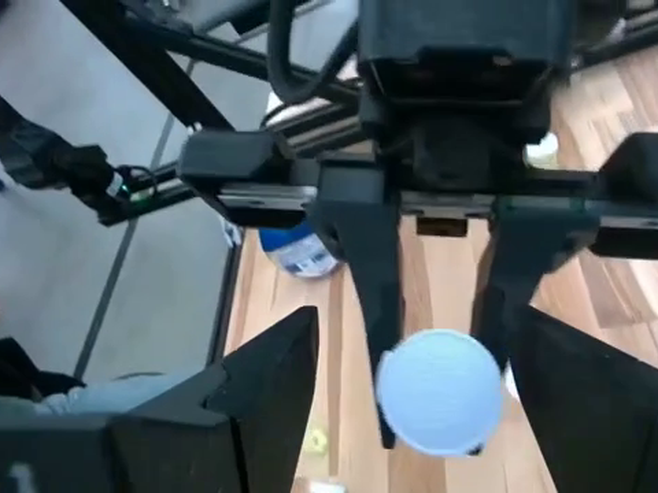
Can you tell how far the white cap at [437, 389] is from the camera? I need it in m. Number only. Answer: 0.096
Compare the depth of the spot at pixel [405, 112] and the spot at pixel [503, 445]. Which is farther? Answer: spot at pixel [503, 445]
Please estimate how far the white cap at [437, 389] lies from the spot at pixel [503, 445]. I need it in m. Number only. Answer: 0.266
is the camera less than 0.1m away from the spot at pixel [516, 411]
Return a boolean. Answer: False
Find the depth of the spot at pixel [431, 82]. I need it in m. Number only. Answer: 0.117
